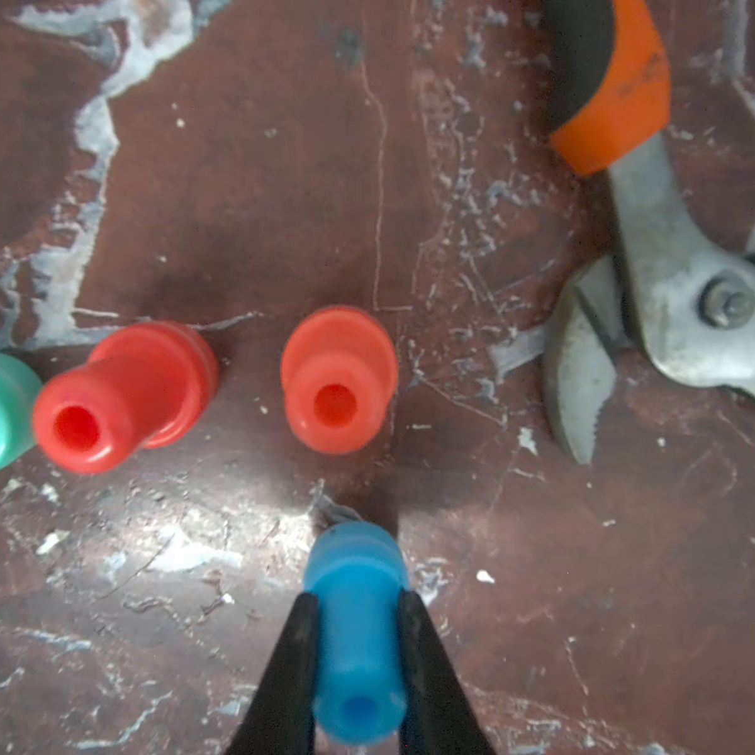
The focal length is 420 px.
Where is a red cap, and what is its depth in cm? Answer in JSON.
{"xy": [128, 402], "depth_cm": 7.4}
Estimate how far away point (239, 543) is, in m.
0.120
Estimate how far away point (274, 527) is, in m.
0.119
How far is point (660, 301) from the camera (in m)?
0.096
